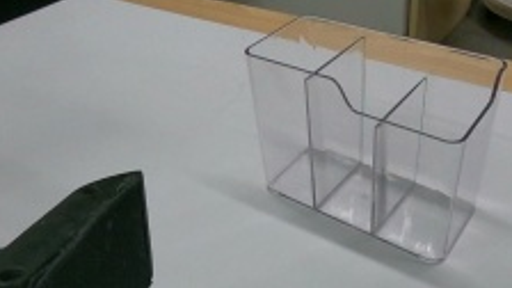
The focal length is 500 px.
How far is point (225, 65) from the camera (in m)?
0.48
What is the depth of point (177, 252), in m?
0.29
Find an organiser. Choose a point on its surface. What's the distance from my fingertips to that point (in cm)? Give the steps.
Where the fingertips would meet: at (353, 190), depth ≈ 11.2 cm
Organiser: at (373, 126), depth ≈ 24.4 cm
Forward = object depth - fingertip depth = 24.4 - 11.2 = 13.2 cm
Right of the fingertips ≈ 2.0 cm
Down from the fingertips ≈ -2.4 cm
Distance = √(forward² + right² + down²) = √(13.2² + 2.0² + (-2.4)²) = 13.6 cm
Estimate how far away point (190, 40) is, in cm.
52.9
